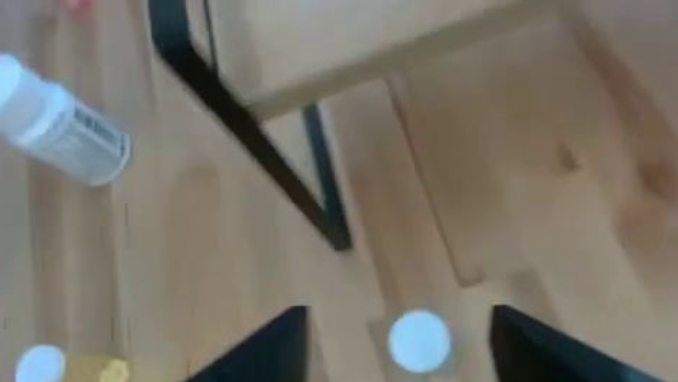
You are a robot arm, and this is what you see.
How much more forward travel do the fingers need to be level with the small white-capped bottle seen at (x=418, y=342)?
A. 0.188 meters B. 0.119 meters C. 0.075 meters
C
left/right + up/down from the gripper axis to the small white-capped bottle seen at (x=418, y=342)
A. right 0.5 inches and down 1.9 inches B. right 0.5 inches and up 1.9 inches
A
